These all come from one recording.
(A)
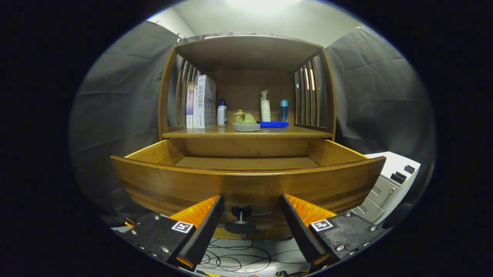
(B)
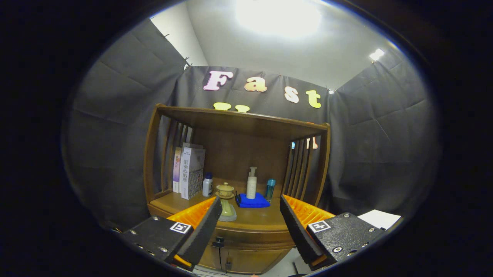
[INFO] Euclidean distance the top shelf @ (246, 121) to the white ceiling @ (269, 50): 83.3 in
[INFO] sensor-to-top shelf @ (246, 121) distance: 14.9 in
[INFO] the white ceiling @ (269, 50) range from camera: 60.7 in
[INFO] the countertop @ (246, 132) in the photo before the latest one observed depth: 13.3 in
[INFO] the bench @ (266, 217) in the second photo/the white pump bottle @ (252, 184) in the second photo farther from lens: the white pump bottle
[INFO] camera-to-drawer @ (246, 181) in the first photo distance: 5.5 in
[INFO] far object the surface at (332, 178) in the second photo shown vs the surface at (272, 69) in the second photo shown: the surface at (272, 69) in the second photo shown
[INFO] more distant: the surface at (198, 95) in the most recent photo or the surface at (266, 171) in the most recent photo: the surface at (198, 95) in the most recent photo
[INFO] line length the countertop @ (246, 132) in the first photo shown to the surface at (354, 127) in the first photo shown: 40.0 in
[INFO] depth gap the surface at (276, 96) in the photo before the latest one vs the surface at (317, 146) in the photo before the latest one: 9.8 in
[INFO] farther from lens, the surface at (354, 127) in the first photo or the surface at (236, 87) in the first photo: the surface at (354, 127) in the first photo
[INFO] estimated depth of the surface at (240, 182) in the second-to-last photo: 5.5 in
